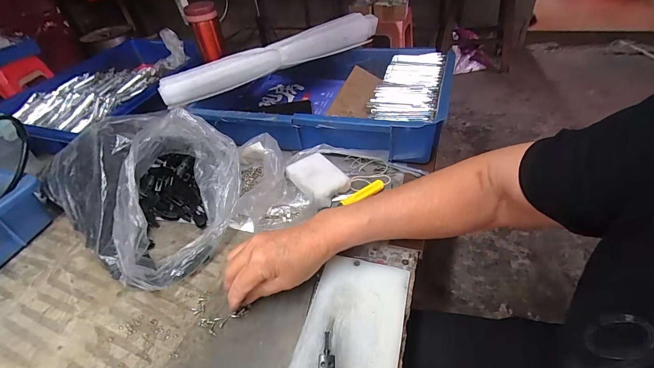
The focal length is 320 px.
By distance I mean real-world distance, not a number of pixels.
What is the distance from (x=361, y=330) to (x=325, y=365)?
0.06 metres

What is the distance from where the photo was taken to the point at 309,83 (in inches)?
28.33

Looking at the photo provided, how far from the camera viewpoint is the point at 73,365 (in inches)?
12.60

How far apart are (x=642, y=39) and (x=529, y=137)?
94.3cm

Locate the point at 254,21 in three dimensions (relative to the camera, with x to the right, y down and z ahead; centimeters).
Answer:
(-45.4, -102.4, 202.9)

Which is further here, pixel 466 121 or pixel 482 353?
pixel 466 121

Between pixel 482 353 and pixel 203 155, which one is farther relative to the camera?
pixel 203 155

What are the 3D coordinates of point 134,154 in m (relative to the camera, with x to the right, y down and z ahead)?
(-0.209, -0.032, 0.350)

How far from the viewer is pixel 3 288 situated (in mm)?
395

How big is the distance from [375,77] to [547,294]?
80.8 cm

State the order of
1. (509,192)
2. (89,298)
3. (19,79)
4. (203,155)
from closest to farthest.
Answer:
(509,192), (89,298), (203,155), (19,79)

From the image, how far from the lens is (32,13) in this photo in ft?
5.47

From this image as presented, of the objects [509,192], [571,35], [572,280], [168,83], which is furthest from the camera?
[571,35]

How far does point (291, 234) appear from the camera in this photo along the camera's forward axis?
32.4 cm

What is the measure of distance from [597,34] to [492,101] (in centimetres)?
87.5

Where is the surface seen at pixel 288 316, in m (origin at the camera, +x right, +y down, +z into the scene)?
(-0.040, 0.138, 0.338)

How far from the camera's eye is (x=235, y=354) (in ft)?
1.02

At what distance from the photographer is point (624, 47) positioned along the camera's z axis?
166.6 centimetres

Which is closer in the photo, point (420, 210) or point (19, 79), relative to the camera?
point (420, 210)

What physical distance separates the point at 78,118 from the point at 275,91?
366 mm

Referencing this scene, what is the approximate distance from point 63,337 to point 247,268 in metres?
0.22

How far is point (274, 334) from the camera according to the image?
32.4 centimetres

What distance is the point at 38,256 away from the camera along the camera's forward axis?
0.43m
